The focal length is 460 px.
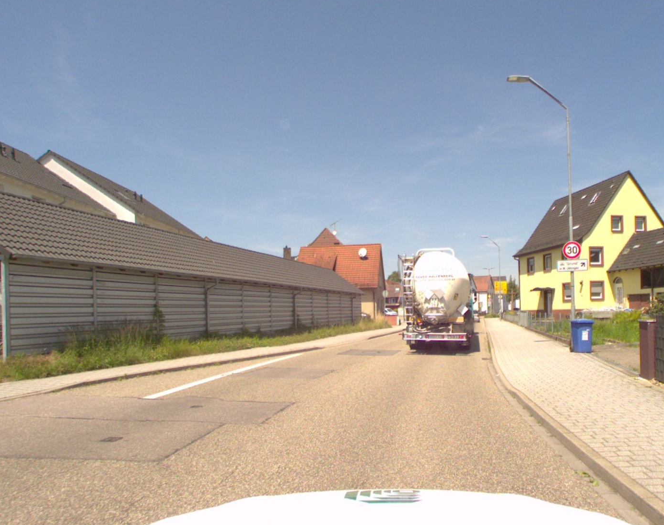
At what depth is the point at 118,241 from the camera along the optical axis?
16.4 metres

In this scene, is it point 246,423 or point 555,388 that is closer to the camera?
point 246,423

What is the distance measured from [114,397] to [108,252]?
7097 mm

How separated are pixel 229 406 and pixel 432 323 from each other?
9.87 meters

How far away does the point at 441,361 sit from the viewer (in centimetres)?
1453

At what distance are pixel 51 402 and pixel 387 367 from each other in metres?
8.00

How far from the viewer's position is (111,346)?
1319 cm

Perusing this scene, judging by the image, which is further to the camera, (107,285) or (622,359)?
(107,285)

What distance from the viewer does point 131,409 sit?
7850mm

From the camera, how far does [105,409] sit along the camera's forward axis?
25.4 ft

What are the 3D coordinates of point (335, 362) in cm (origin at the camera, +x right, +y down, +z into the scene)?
(14, 312, 1448)

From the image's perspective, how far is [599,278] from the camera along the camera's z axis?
36.6m

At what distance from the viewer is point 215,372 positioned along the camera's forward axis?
40.3 ft

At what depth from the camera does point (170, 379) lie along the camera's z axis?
11.2 m

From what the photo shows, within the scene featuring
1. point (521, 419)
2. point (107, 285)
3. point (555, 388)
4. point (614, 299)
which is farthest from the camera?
point (614, 299)

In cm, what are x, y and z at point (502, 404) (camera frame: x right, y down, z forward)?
(291, 237, 744)

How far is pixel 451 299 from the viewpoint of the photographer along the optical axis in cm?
1617

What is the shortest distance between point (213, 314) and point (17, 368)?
28.4ft

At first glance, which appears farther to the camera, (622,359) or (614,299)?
(614,299)

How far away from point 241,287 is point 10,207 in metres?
9.12

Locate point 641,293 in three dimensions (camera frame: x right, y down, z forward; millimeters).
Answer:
(23915, 2270, 33736)

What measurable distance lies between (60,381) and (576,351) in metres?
14.1

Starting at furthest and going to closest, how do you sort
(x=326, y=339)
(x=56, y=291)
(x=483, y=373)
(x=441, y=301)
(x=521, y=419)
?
(x=326, y=339) → (x=441, y=301) → (x=56, y=291) → (x=483, y=373) → (x=521, y=419)
